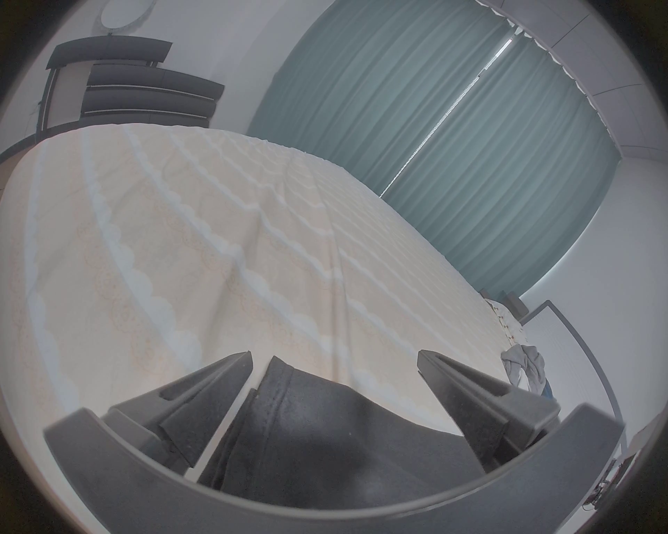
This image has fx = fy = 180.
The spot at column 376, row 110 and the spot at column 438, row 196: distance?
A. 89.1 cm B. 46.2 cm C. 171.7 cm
A
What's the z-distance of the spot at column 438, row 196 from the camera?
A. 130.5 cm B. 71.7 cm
A
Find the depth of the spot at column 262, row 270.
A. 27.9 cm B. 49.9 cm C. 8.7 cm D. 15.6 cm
D
